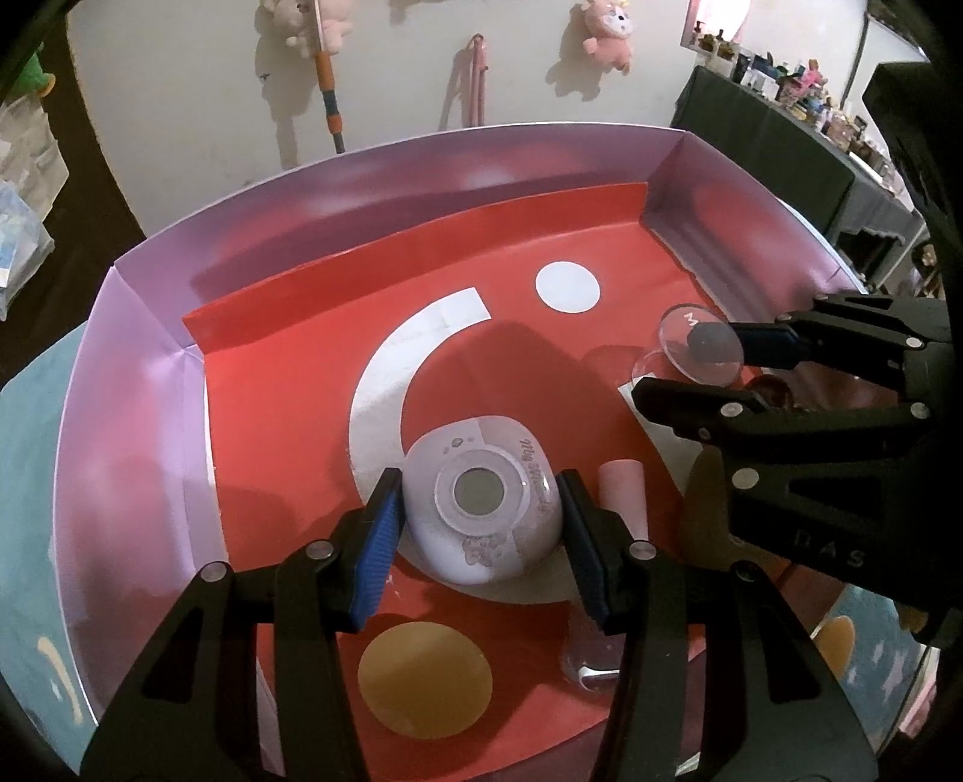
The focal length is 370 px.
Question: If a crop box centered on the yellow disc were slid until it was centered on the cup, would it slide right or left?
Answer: right

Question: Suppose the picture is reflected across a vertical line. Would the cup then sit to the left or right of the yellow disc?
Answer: left

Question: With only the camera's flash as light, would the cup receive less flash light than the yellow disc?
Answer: yes

